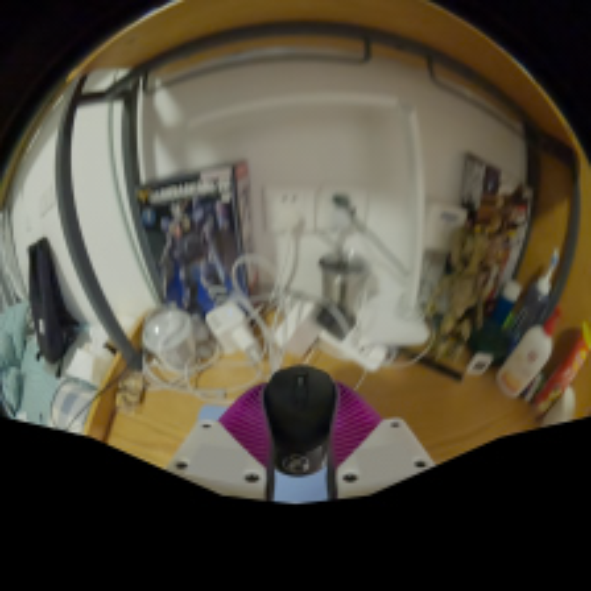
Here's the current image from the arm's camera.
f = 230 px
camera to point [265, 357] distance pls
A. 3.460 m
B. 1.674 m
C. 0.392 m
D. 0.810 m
C.
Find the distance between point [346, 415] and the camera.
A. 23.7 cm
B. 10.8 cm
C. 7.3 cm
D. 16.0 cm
B.
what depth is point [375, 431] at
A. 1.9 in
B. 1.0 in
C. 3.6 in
C.
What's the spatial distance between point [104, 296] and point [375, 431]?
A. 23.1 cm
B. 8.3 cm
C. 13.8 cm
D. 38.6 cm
D.
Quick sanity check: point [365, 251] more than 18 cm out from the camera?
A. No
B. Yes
B.
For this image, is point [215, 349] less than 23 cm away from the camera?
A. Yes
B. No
B.
